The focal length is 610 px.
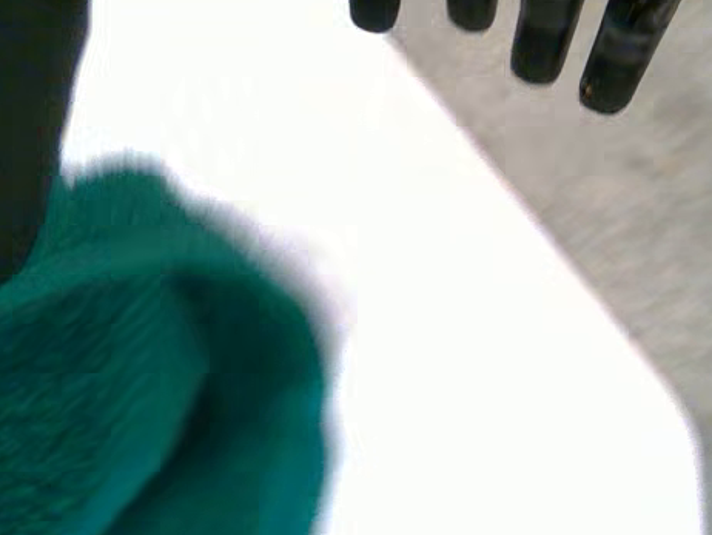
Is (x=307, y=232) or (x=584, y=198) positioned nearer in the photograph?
(x=307, y=232)

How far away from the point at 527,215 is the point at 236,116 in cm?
34.6

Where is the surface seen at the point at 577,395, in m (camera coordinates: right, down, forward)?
(0.156, 0.090, 0.432)

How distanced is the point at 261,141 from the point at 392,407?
0.519 ft

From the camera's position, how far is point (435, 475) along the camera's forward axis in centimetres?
28.3

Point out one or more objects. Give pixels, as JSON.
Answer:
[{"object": "towel", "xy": [50, 464]}]

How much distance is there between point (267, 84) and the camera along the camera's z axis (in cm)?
37.0

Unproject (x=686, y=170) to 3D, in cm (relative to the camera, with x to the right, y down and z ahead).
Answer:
(28.5, -8.4, 52.0)

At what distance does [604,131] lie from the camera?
0.537 m

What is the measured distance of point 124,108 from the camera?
0.271 m

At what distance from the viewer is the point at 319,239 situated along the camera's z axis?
12.61 inches

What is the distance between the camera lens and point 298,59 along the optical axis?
42.0 centimetres

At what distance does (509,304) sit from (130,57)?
0.967ft

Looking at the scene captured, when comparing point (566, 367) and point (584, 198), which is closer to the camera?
point (566, 367)

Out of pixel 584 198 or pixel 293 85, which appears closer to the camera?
pixel 293 85

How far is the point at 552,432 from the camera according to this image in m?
0.378

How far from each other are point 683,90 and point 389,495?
431mm

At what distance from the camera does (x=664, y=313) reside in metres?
0.570
